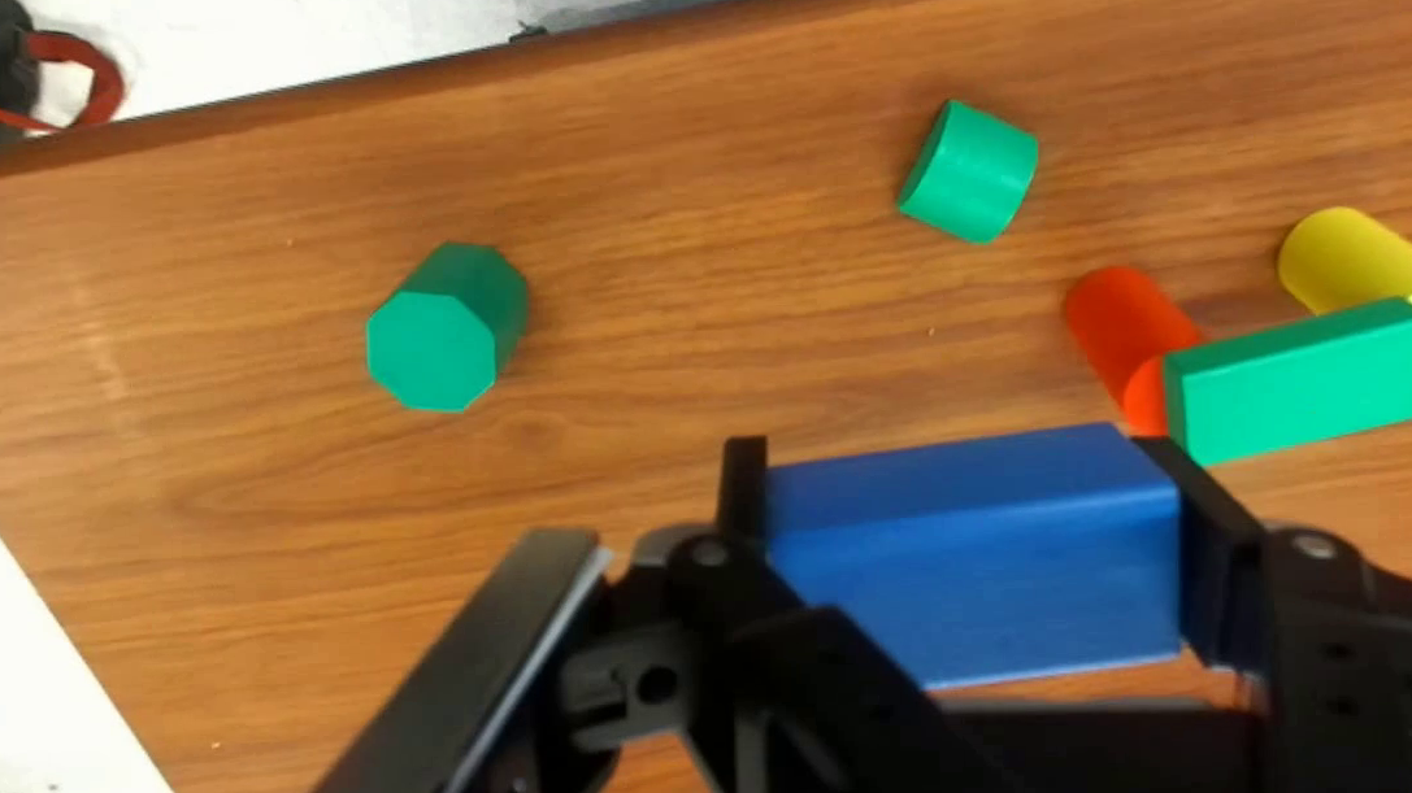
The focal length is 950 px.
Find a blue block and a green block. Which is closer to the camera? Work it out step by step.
Blue block: pixel (989, 547), depth ≈ 13.6 cm
Green block: pixel (1324, 378), depth ≈ 24.8 cm
Depths: 13.6 < 24.8
Closer: blue block
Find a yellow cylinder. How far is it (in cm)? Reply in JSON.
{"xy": [1347, 264], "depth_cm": 28.3}
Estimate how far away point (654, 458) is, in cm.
34.3
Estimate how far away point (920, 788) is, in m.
0.074
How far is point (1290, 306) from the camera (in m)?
0.321
